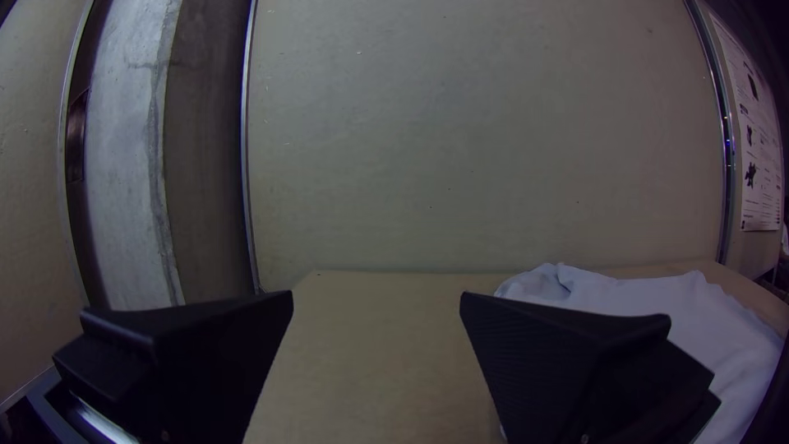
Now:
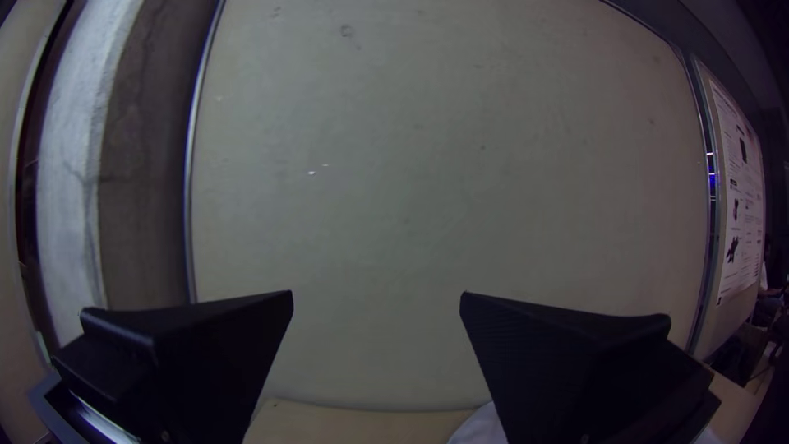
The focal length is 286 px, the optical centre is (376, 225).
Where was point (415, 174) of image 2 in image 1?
[444, 45]
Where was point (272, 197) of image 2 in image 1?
[327, 68]
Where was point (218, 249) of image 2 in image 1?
[275, 118]
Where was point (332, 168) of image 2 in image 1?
[377, 43]
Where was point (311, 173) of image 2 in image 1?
[359, 47]
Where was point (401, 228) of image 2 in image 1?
[437, 83]
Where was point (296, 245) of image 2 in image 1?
[348, 102]
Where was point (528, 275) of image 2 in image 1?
[551, 130]
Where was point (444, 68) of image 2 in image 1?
out of view
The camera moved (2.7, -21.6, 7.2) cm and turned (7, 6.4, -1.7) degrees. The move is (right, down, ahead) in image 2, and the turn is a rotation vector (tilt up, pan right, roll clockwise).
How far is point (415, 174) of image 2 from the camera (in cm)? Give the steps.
Same point in image 1: (444, 45)
Lens distortion: too large to triangulate
Depth ≈ 45.9 cm
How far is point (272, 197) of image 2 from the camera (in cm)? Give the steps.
Same point in image 1: (327, 68)
Lens distortion: too large to triangulate
Depth ≈ 46.6 cm
